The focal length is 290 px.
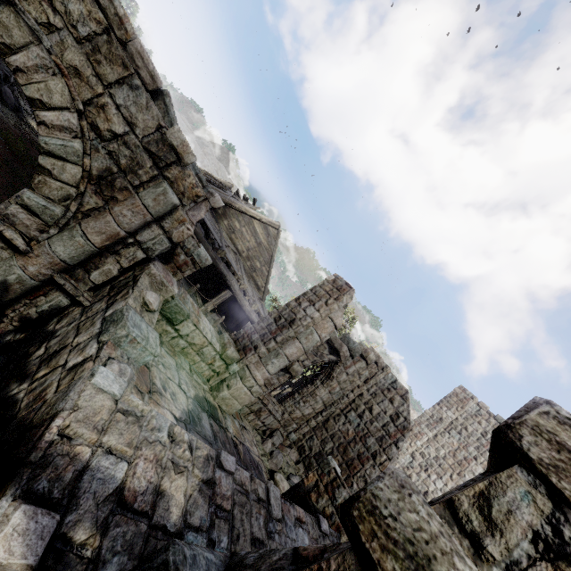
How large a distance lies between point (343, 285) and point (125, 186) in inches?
272

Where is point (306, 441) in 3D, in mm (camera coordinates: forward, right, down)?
(11859, 871, 6467)

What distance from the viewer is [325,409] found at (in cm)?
1223

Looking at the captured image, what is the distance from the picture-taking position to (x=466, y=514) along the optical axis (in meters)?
1.43

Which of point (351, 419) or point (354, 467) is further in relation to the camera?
point (351, 419)

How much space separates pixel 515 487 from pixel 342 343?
9669 mm

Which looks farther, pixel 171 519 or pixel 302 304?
pixel 302 304

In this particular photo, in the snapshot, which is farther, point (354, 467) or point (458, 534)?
point (354, 467)

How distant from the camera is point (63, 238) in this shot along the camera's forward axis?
4.44 meters

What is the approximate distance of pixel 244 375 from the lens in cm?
848

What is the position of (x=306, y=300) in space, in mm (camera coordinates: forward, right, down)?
(9695, 712, 500)

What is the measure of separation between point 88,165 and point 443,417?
22.9 m

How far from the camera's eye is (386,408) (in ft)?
38.3

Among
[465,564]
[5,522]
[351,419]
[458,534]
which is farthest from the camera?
[351,419]

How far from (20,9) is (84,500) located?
5146mm

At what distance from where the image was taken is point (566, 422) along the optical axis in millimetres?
1528

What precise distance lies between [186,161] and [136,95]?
105 centimetres

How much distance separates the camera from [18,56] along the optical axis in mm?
3496

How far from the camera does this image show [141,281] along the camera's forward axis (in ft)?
16.8

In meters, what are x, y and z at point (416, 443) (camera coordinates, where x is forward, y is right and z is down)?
(18.69, 8.56, 10.37)

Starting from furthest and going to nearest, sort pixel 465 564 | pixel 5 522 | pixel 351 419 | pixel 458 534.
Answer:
pixel 351 419
pixel 5 522
pixel 458 534
pixel 465 564

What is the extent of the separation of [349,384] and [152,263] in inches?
385

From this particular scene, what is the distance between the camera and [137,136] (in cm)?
438
